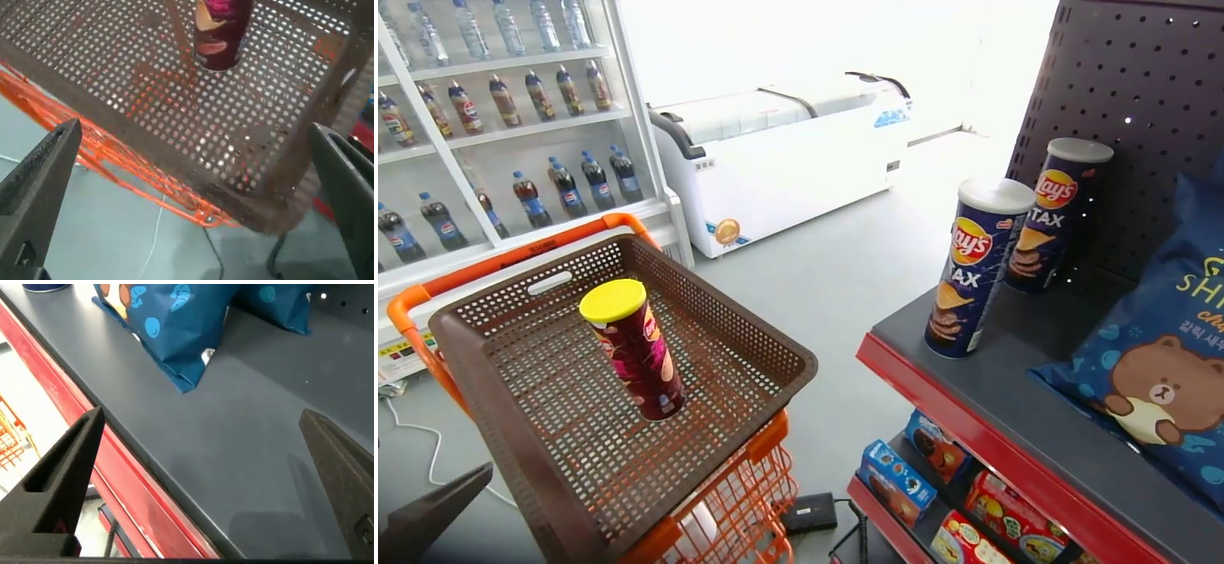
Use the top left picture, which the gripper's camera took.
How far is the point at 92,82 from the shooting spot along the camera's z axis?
379mm

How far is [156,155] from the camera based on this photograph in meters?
0.28

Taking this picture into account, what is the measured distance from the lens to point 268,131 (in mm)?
357

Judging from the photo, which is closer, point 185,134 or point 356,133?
point 185,134

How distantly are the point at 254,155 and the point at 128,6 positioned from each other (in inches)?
11.01

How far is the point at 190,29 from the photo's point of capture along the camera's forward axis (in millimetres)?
406

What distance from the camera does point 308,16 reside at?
1.347ft

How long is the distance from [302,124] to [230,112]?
0.09 m

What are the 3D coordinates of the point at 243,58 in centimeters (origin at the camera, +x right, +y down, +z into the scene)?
(7.4, -10.7, 38.9)

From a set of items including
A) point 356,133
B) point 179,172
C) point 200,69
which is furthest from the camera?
point 356,133

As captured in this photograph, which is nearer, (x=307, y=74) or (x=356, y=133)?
(x=307, y=74)

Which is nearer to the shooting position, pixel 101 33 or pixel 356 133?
pixel 101 33

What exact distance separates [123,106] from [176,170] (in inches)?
5.34

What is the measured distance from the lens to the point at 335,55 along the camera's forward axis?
0.39 m

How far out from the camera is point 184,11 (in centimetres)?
41.6

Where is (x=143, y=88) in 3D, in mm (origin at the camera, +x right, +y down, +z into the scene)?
(-57, -67, 377)

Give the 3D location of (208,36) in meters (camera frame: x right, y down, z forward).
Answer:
(0.022, -0.111, 0.316)

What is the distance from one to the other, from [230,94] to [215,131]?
0.177 ft

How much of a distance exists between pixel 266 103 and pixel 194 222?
30.68 inches

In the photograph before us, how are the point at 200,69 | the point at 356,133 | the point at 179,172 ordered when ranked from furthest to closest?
1. the point at 356,133
2. the point at 200,69
3. the point at 179,172

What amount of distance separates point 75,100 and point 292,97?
262 millimetres

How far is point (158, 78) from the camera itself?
382 mm

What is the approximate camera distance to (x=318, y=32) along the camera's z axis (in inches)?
15.80
